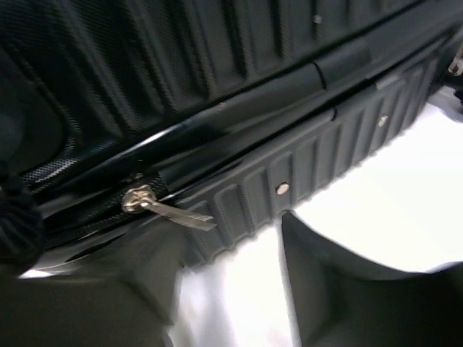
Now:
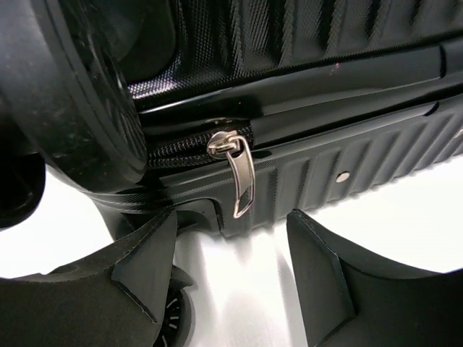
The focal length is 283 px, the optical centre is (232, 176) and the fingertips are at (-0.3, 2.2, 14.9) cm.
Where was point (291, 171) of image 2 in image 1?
[226, 199]
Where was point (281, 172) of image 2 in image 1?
[214, 203]
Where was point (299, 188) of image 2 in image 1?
[244, 209]
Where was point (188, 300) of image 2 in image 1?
out of view
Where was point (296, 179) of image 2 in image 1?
[237, 202]
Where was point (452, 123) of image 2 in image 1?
[368, 116]
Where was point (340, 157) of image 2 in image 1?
[269, 175]
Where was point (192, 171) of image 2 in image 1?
[122, 227]
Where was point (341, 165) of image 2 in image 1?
[273, 181]
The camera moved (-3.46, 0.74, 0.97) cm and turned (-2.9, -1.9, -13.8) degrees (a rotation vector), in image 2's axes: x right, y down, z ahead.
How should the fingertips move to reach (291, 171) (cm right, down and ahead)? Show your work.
Match in image 1: (226, 199)
Lens distortion: small
Corrected for the turn = (226, 199) rotated by (2.9, 1.9, 13.8) degrees = (232, 184)
Disparity in x = 232 - 291 = -59 px
Pixels from centre = 232 - 232 = 0 px
Depth = (focal length * move right - pixels from centre * move ahead) / disparity = (283 * (-3.46) - 0 * 0.97) / (-59) = (-979.18 - 0) / (-59) = -979.18 / (-59) = 16.6 cm
Right of the camera = (x - centre x) * depth / focal length = (291 - 232) * 16.6 / 283 = 3.5 cm
Down from the camera = (y - centre y) * depth / focal length = (171 - 176) * 16.6 / 283 = -0.3 cm
Offset = (right, down, depth) - fingertips = (3.5, -0.3, 16.6) - (-0.3, 2.2, 14.9) = (3.8, -2.5, 1.7) cm
Between the fingers? no
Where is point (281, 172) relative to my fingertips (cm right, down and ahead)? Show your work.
Match in image 1: (214, 203)
Lens distortion: small
Corrected for the turn = (214, 203) rotated by (2.9, 1.9, 13.8) degrees = (219, 185)
Disparity in x = 219 - 281 = -62 px
Pixels from centre = 219 - 232 = -13 px
Depth = (focal length * move right - pixels from centre * move ahead) / disparity = (283 * (-3.46) - (-13) * 0.97) / (-62) = (-979.18 - (-12.61)) / (-62) = -966.57 / (-62) = 15.6 cm
Right of the camera = (x - centre x) * depth / focal length = (281 - 232) * 15.6 / 283 = 2.7 cm
Down from the camera = (y - centre y) * depth / focal length = (172 - 176) * 15.6 / 283 = -0.2 cm
Offset = (right, down, depth) - fingertips = (2.7, -0.2, 15.6) - (-0.3, 2.2, 14.9) = (3.0, -2.4, 0.7) cm
Between the fingers? no
